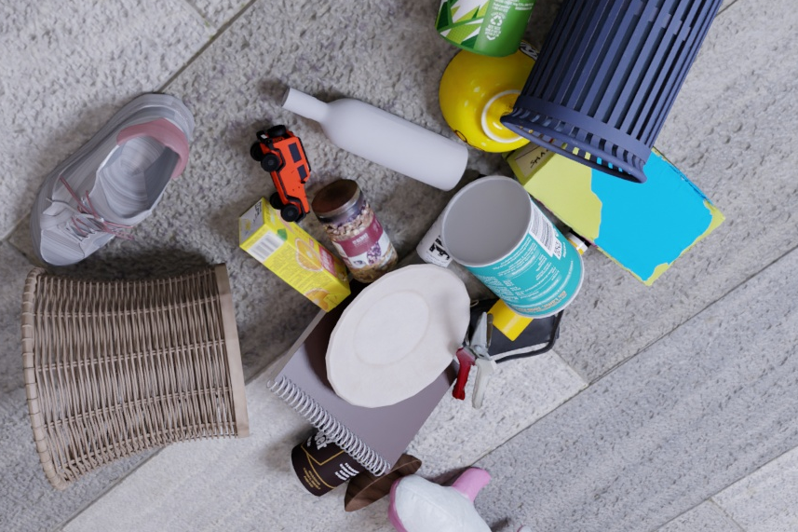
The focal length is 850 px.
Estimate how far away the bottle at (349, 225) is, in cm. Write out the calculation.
Endpoints: (328, 184), (382, 275)
Real span ≈ 11.5 cm
Span in pixels = √((382 − 328)² + (275 − 184)²) = 106 px
Distance = focal length × real span ÷ span in pixels = 850 × 11.5 ÷ 106 = 92.2 cm
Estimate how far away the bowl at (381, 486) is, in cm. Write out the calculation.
Endpoints: (344, 502), (419, 459)
Real span ≈ 11.5 cm
Span in pixels = √((419 − 344)² + (502 − 459)²) = 86 px
Distance = focal length × real span ÷ span in pixels = 850 × 11.5 ÷ 86 = 113.7 cm
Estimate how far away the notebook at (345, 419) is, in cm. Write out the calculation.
Endpoints: (299, 338), (421, 426)
Real span ≈ 17.9 cm
Span in pixels = √((421 − 299)² + (426 − 338)²) = 150 px
Distance = focal length × real span ÷ span in pixels = 850 × 17.9 ÷ 150 = 101.4 cm
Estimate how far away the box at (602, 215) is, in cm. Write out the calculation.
Endpoints: (530, 144), (670, 267)
Real span ≈ 20.1 cm
Span in pixels = √((670 − 530)² + (267 − 144)²) = 186 px
Distance = focal length × real span ÷ span in pixels = 850 × 20.1 ÷ 186 = 91.9 cm
